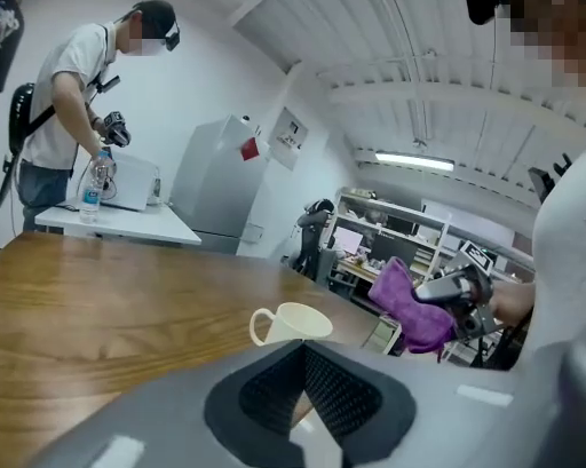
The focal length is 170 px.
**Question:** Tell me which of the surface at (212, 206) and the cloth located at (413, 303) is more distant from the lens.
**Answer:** surface at (212, 206)

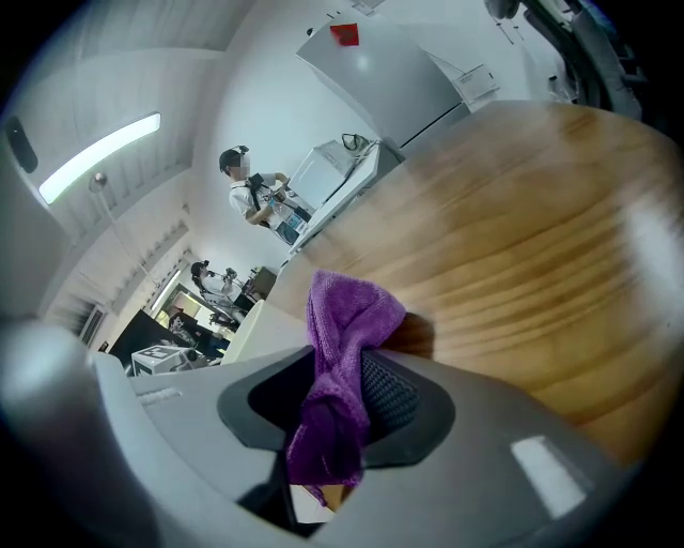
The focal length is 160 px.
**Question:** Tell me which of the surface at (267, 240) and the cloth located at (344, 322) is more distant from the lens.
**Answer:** surface at (267, 240)

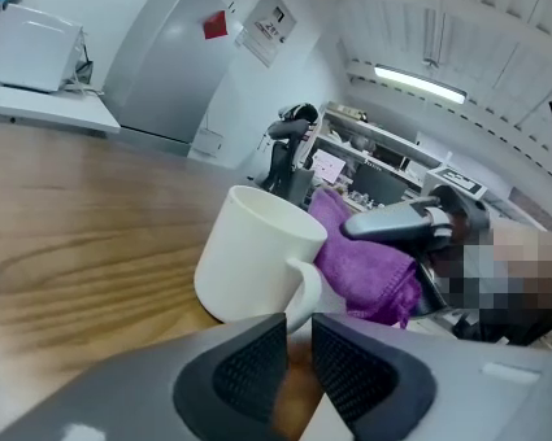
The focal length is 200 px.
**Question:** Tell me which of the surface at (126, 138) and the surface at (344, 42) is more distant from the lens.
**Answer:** surface at (344, 42)

